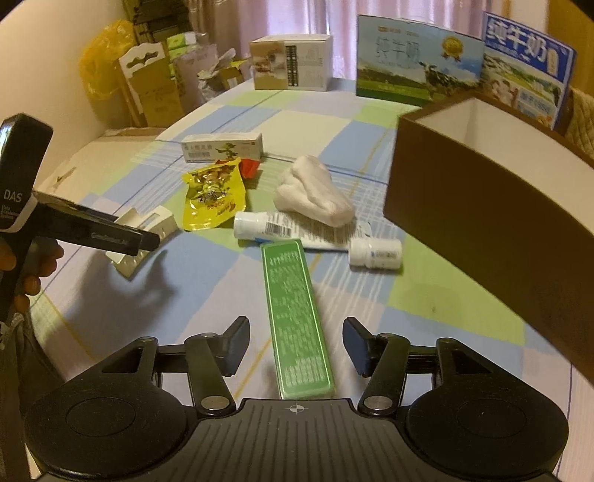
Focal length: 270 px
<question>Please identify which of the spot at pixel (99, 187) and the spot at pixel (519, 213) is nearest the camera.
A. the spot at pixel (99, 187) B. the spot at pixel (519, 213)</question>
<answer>B. the spot at pixel (519, 213)</answer>
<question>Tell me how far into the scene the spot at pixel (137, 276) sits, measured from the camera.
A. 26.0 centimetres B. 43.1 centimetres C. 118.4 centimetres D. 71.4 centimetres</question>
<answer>A. 26.0 centimetres</answer>
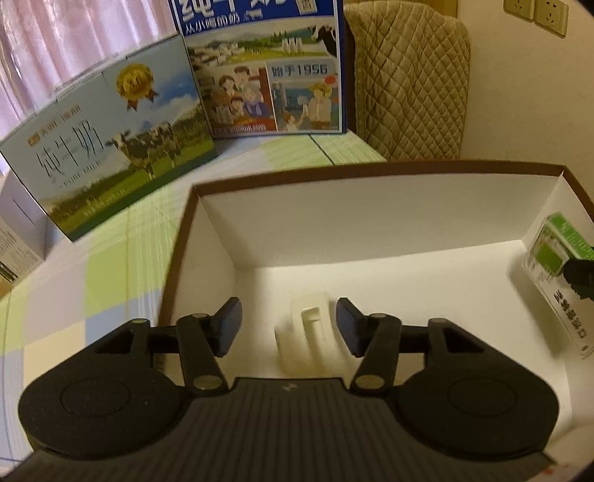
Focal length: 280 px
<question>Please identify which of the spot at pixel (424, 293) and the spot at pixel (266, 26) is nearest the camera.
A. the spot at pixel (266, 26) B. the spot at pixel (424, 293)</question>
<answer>B. the spot at pixel (424, 293)</answer>
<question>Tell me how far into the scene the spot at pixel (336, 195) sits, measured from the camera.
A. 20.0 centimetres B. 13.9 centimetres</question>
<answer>A. 20.0 centimetres</answer>
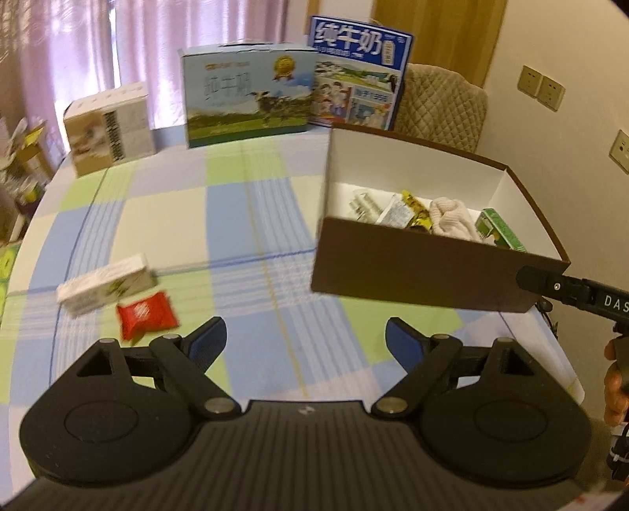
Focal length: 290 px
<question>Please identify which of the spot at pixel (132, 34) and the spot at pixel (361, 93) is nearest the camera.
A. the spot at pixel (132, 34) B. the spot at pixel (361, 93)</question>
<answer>B. the spot at pixel (361, 93)</answer>
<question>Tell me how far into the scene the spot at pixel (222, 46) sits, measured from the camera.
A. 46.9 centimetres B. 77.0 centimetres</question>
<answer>A. 46.9 centimetres</answer>
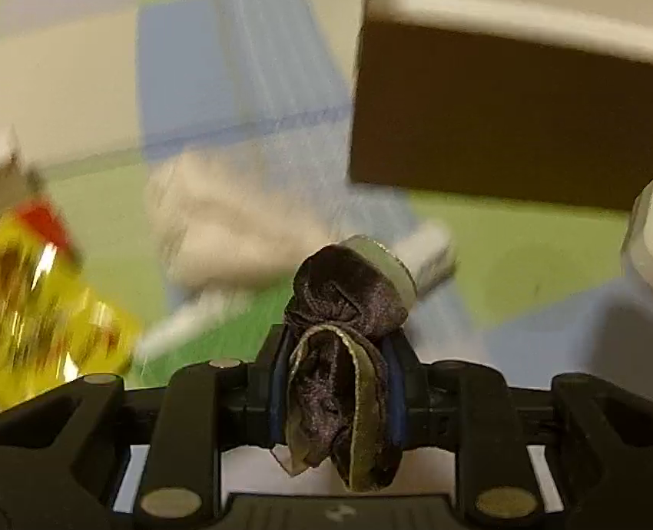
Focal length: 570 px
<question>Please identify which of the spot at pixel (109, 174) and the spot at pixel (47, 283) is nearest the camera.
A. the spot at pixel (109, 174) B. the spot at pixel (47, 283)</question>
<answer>B. the spot at pixel (47, 283)</answer>
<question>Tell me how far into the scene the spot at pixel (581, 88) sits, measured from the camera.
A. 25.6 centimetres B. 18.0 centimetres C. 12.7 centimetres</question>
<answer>A. 25.6 centimetres</answer>
